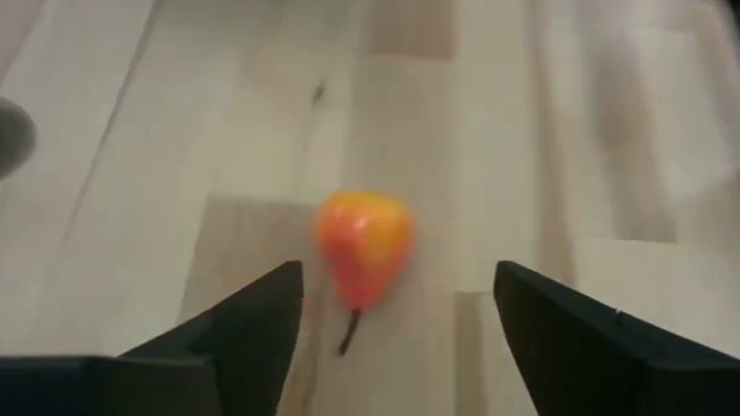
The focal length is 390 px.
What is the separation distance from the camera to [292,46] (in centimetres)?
17.3

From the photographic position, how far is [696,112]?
7.04 inches

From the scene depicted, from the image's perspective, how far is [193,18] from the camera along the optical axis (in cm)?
17.4

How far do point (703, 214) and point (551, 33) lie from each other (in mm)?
105

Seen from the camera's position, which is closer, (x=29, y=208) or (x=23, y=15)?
(x=29, y=208)

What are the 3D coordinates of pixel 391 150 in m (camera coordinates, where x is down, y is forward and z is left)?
(-0.023, 0.158, -0.008)

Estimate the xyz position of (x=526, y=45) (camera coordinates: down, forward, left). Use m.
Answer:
(-0.077, 0.185, -0.074)

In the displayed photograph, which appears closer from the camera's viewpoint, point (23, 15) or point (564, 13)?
point (23, 15)

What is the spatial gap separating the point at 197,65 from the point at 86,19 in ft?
0.179

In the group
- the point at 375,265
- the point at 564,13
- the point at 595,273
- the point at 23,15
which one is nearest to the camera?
the point at 375,265

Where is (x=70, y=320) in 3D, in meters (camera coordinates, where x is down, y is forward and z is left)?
(0.036, 0.125, 0.097)

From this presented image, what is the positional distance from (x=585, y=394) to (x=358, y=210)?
0.075 m

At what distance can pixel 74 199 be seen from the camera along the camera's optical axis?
13.9 centimetres

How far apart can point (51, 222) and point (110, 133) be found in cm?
3.9

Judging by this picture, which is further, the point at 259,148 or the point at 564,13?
the point at 564,13

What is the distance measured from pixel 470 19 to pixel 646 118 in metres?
0.093

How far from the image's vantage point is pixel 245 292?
0.082m

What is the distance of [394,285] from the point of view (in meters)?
0.138

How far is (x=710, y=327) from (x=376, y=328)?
4.87 inches

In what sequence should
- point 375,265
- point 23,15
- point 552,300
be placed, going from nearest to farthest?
point 552,300 < point 375,265 < point 23,15

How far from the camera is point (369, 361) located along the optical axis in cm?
12.8

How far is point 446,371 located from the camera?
129 mm

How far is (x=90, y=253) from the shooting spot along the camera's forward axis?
13.3 cm
